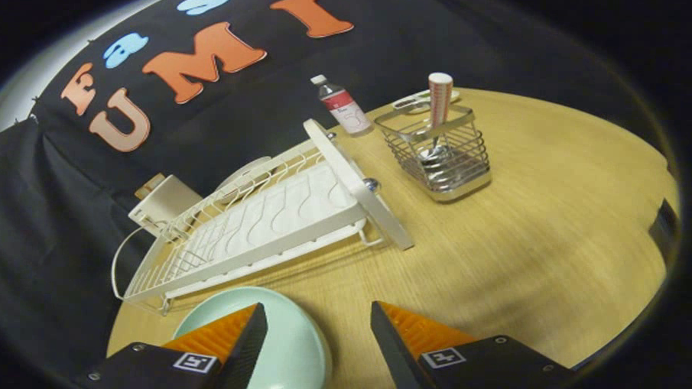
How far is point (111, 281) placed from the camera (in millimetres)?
611

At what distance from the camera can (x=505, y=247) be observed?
0.195m

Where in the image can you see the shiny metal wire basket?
(443, 150)

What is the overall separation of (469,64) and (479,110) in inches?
19.17

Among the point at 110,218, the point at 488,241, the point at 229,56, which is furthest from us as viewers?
the point at 110,218

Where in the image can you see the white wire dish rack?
(263,223)

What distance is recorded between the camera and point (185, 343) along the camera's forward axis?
0.255ft

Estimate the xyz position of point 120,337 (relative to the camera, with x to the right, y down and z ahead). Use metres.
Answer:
(-0.513, 0.370, 0.300)

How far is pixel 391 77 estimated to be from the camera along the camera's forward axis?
2.249ft

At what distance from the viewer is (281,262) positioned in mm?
293

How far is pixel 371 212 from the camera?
0.182 meters

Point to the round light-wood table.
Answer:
[538, 242]

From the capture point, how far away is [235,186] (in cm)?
43.1

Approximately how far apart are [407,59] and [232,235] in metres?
0.737

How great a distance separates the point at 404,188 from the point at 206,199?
360mm

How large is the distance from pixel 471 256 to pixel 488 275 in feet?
0.092

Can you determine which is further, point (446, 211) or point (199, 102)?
point (199, 102)

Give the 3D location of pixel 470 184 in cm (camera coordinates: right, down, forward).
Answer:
(14.0, -1.6, 25.6)

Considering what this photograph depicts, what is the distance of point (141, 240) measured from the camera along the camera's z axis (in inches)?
31.70

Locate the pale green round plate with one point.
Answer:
(282, 357)

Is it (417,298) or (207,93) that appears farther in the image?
(207,93)
